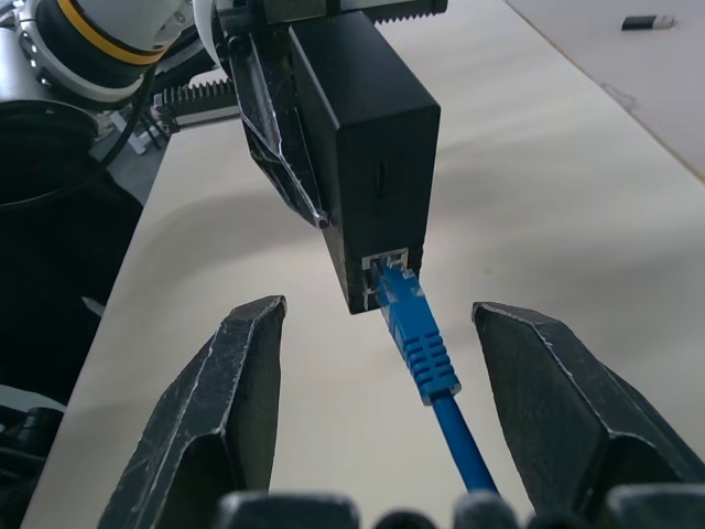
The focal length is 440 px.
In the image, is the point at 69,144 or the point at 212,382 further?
the point at 69,144

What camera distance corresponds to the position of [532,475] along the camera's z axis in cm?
7.5

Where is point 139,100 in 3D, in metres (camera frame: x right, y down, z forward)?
(-0.130, -0.102, 0.270)

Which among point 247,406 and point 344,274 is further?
point 344,274

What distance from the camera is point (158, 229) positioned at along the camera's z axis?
34.9cm

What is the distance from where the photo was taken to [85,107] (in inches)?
9.65

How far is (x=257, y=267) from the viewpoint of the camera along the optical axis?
28.5cm

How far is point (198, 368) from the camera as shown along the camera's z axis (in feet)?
0.23

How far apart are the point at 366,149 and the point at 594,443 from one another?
61 mm

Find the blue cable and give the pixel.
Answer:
[425, 344]

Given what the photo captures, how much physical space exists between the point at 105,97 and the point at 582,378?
268 mm

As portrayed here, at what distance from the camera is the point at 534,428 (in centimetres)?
7.5

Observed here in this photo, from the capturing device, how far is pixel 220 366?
0.223 feet

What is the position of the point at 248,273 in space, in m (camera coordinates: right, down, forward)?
(-0.064, 0.006, 0.284)

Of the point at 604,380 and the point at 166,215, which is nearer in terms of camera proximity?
the point at 604,380

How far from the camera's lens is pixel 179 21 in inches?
8.44

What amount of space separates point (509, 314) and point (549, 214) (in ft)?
0.57
